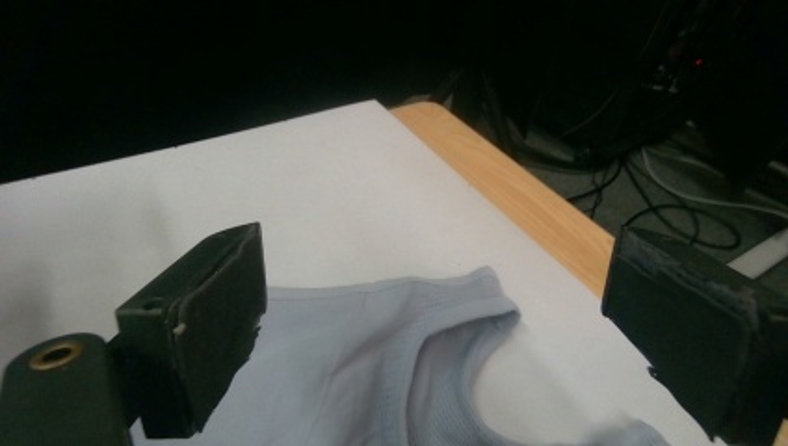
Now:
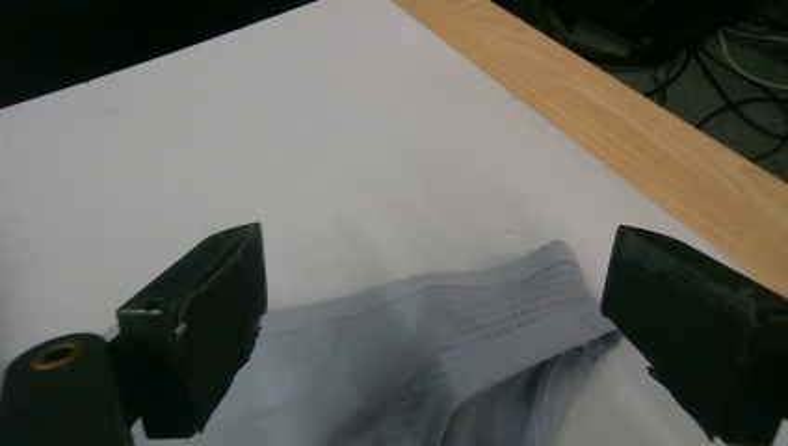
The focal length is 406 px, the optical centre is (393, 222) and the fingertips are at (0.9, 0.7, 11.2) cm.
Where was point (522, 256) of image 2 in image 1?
[465, 274]
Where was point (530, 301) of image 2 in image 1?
[467, 293]
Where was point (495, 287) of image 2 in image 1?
[449, 286]
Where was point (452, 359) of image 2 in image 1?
[425, 318]
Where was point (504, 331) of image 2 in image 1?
[453, 306]
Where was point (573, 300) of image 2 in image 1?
[491, 293]
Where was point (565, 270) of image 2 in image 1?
[489, 280]
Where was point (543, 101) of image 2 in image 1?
[488, 189]
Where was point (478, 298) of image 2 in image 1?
[438, 289]
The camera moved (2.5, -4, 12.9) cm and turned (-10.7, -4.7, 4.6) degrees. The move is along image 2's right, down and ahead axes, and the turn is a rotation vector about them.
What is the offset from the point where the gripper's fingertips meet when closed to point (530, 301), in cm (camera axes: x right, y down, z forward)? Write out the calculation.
In image 1: (467, 293)
Lens distortion: small
With the camera's turn undone = (467, 293) rotated by (10.7, 4.7, -4.6) degrees = (503, 210)
Disparity in y = 210 - 301 = -91 px
Pixels from centre = 210 - 222 = -12 px
Depth = (focal length * move down - pixels from centre * move ahead) / disparity = (406 * (-4) - (-12) * 12.9) / (-91) = (-1624 - (-154.8)) / (-91) = -1469.2 / (-91) = 16.1 cm
Right of the camera = (x - centre x) * depth / focal length = (530 - 393) * 16.1 / 406 = 5.4 cm
Down from the camera = (y - centre y) * depth / focal length = (301 - 222) * 16.1 / 406 = 3.1 cm
From the fingertips = (right, down, depth) - fingertips = (5.4, 3.1, 16.1) - (0.9, 0.7, 11.2) = (4.5, 2.4, 4.9) cm
Is that point where the fingertips would close? no
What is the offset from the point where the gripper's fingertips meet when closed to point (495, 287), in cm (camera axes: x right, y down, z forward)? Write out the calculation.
In image 1: (449, 286)
Lens distortion: small
With the camera's turn undone = (449, 286) rotated by (10.7, 4.7, -4.6) degrees = (485, 204)
Disparity in y = 204 - 287 = -83 px
Pixels from centre = 204 - 222 = -18 px
Depth = (focal length * move down - pixels from centre * move ahead) / disparity = (406 * (-4) - (-18) * 12.9) / (-83) = (-1624 - (-232.2)) / (-83) = -1391.8 / (-83) = 16.8 cm
Right of the camera = (x - centre x) * depth / focal length = (495 - 393) * 16.8 / 406 = 4.2 cm
Down from the camera = (y - centre y) * depth / focal length = (287 - 222) * 16.8 / 406 = 2.7 cm
From the fingertips = (right, down, depth) - fingertips = (4.2, 2.7, 16.8) - (0.9, 0.7, 11.2) = (3.3, 2.0, 5.6) cm
Is that point where the fingertips would close? no
